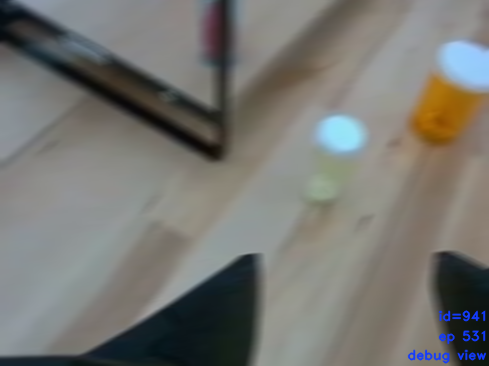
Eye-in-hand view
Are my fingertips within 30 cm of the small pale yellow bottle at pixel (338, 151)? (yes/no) Yes
